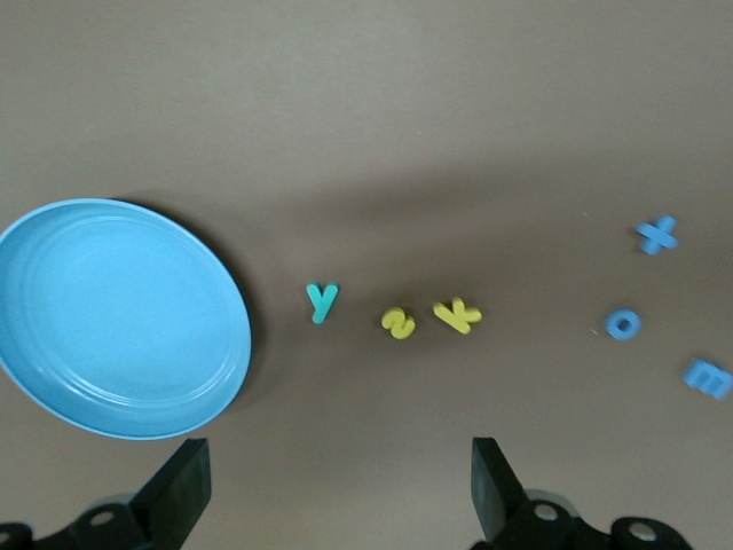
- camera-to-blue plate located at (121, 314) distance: 34.4 cm.
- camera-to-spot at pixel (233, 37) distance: 29.0 cm.
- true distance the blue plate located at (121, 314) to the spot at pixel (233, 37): 22.0 cm.
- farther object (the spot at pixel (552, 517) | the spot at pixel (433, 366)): The spot at pixel (433, 366).
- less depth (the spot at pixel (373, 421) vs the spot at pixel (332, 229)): The spot at pixel (332, 229).
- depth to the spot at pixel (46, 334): 34.4 cm.
